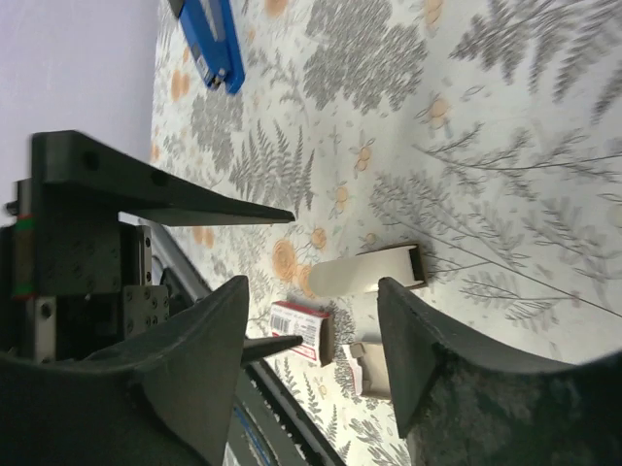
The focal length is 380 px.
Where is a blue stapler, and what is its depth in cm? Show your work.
Position in the image: (206, 19)
Opposite edges: (189, 49), (237, 39)
Apparent size = sqrt((237 - 189)**2 + (49 - 39)**2) = 49 px
Physical size ~ 5.0 cm
Distance from the camera = focal length * physical size / apparent size = 380 * 5.0 / 49 = 38.8 cm
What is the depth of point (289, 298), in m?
0.35
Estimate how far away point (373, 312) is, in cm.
26.3
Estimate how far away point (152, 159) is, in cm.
67.8
